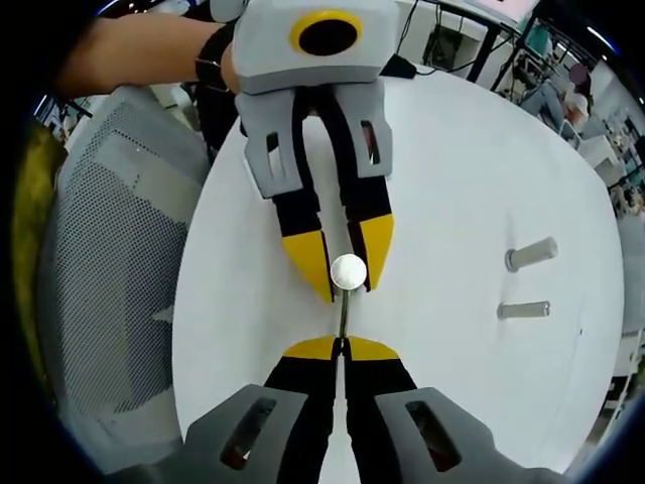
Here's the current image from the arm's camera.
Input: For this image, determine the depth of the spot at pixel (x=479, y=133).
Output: 22.8 cm
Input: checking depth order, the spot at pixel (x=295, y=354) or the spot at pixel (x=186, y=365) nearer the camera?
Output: The spot at pixel (x=295, y=354)
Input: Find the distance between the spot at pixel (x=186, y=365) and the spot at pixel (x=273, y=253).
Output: 14.9 cm
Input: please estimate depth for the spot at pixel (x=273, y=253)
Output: 17.9 cm
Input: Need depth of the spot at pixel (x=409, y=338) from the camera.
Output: 16.0 cm
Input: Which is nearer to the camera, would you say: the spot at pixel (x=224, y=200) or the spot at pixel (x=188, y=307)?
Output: The spot at pixel (x=188, y=307)
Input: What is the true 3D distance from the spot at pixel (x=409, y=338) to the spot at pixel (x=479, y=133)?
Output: 29.1 cm
